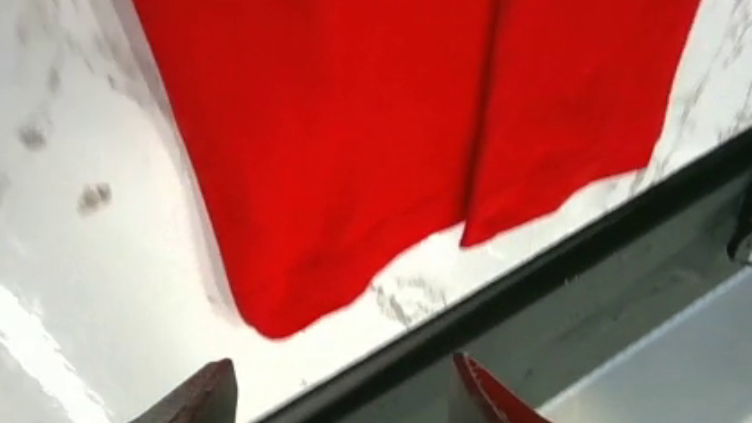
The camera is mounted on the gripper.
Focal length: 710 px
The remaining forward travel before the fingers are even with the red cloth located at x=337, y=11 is 4.0 inches.
